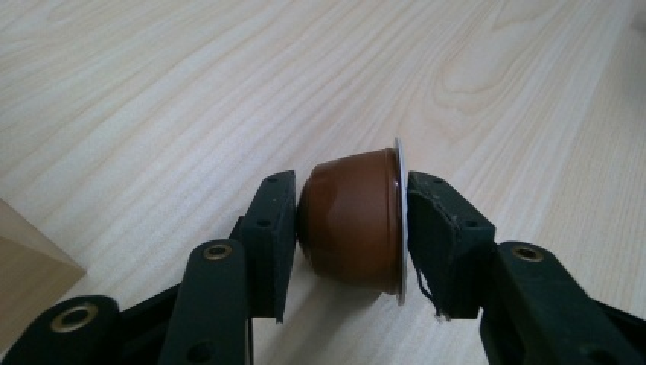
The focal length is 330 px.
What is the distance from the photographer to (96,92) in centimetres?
14.6

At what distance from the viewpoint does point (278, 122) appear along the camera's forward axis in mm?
153

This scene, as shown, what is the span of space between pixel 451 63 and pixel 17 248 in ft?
0.67

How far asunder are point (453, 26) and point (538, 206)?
0.12m

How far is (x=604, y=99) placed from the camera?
0.20 m

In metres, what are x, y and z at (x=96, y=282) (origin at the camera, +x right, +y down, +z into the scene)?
(-0.078, 0.034, 0.112)

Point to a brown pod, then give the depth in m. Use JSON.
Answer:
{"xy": [352, 224], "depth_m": 0.088}

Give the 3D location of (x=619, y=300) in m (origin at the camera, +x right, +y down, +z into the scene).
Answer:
(0.125, 0.050, 0.139)

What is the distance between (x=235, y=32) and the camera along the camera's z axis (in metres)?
0.17

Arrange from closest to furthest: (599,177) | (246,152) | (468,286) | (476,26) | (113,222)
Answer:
(468,286) → (113,222) → (246,152) → (599,177) → (476,26)

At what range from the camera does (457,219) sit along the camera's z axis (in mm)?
75

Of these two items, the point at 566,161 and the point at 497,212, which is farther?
the point at 566,161

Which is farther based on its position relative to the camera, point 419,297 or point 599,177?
point 599,177

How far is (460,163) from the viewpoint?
0.16 meters

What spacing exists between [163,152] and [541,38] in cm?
23.9

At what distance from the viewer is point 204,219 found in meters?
0.13

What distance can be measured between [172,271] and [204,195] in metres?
0.03

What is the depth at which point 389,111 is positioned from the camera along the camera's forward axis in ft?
0.55
